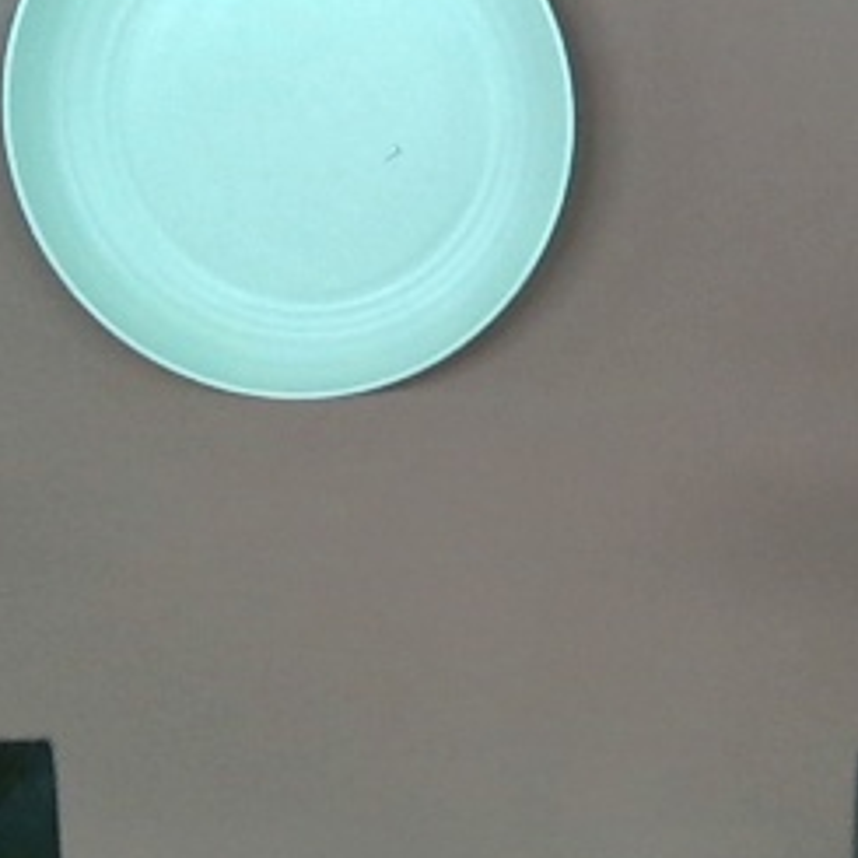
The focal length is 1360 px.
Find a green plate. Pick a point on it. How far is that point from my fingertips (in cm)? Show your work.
Where the fingertips would meet: pixel (469, 779), depth ~ 16.4 cm
Green plate: pixel (288, 85), depth ~ 54.9 cm
Ahead = object depth - fingertip depth = 54.9 - 16.4 = 38.5 cm
Right of the fingertips ~ -9.8 cm
Down from the fingertips ~ -14.1 cm
Straight-line distance = sqrt(ahead**2 + right**2 + down**2) = sqrt(38.5**2 + (-9.8)**2 + (-14.1)**2) = 42.2 cm
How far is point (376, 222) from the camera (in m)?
0.56
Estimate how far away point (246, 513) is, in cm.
59.0
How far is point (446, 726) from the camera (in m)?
0.61
